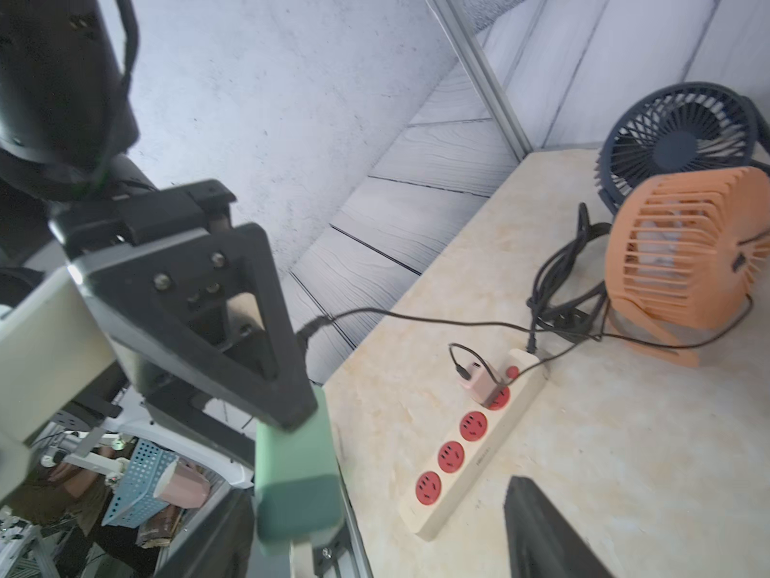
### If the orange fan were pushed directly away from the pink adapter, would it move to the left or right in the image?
right

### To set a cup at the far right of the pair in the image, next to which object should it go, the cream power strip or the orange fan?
the orange fan

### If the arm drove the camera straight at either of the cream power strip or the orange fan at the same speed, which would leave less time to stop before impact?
the orange fan

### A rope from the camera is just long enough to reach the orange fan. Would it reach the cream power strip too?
no

